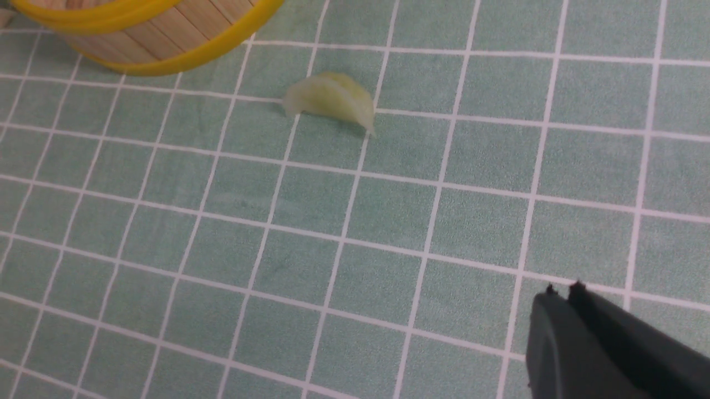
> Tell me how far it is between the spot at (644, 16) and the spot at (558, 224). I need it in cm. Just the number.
12.4
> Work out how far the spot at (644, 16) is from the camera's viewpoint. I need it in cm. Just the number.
27.0
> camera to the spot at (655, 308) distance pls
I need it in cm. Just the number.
23.2
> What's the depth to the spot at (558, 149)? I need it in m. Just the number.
0.265
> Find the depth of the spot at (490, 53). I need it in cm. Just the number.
29.1
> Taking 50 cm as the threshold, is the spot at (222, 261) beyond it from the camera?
no
